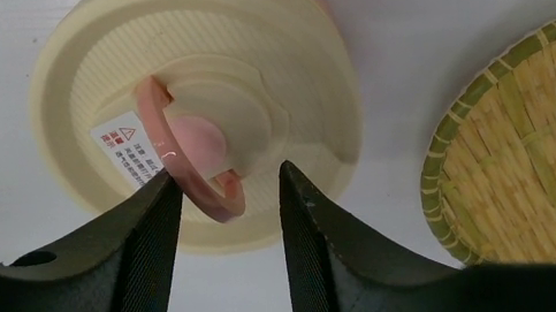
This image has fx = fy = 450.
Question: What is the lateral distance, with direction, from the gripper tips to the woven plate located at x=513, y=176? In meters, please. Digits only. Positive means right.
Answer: 0.143

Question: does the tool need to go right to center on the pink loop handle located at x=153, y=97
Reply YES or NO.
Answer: NO

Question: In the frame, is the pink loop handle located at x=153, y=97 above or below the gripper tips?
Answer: above

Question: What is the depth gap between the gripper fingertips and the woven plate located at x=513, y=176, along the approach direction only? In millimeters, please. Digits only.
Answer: 38

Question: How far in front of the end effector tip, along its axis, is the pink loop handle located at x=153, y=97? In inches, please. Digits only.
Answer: 0.4

